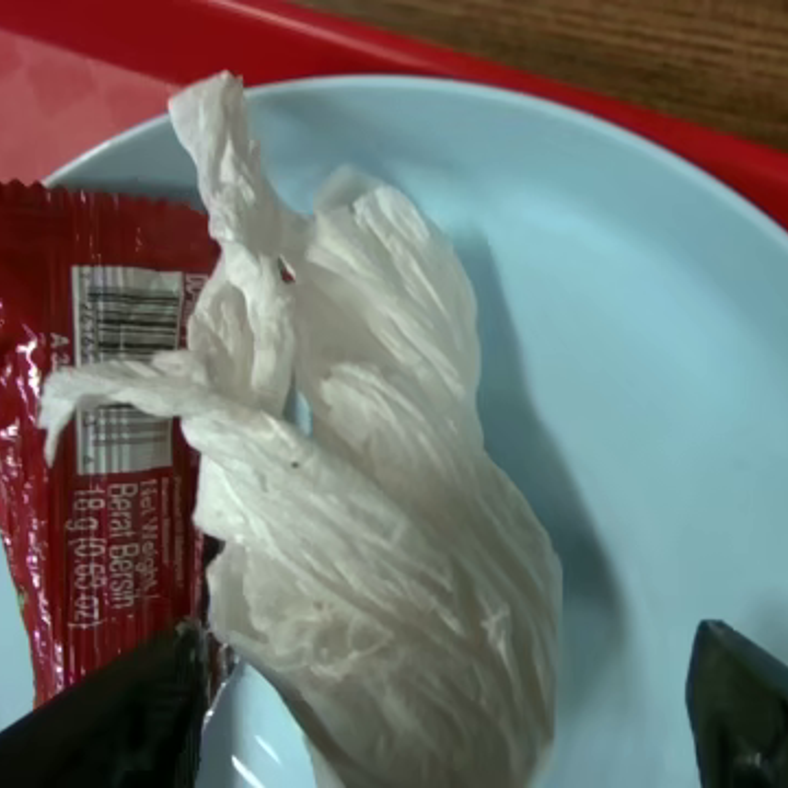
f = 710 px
Q1. left or right of the jaws: the plate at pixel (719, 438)
Tell me briefly.
A1. Hmm, right.

Q2. Please check if the fingers are aligned to the white tissue within 0.03 meters.
A2. yes

Q3. Along the approach vector, what's the offset from the TCP to the plate? A rough figure will do. Tell me briefly.
A3. Roughly 0.03 meters.

